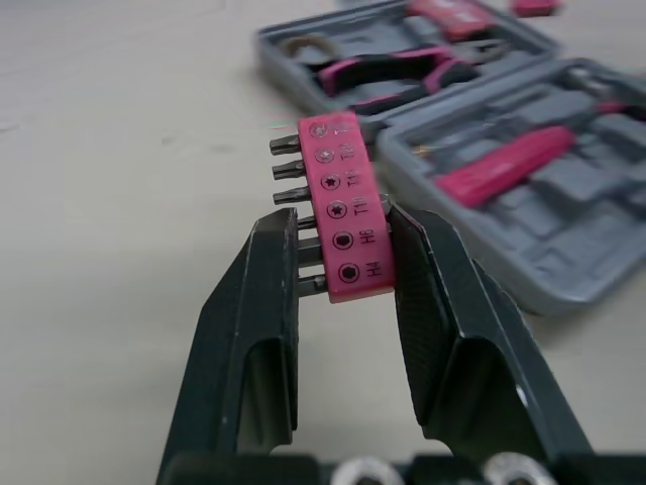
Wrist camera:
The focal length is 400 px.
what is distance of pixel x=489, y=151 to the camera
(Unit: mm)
219

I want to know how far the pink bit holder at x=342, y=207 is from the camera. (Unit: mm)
92

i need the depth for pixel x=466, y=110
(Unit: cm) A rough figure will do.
24

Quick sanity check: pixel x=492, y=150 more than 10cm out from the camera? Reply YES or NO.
YES

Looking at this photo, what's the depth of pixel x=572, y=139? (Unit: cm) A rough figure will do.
23

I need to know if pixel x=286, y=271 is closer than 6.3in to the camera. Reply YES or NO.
YES

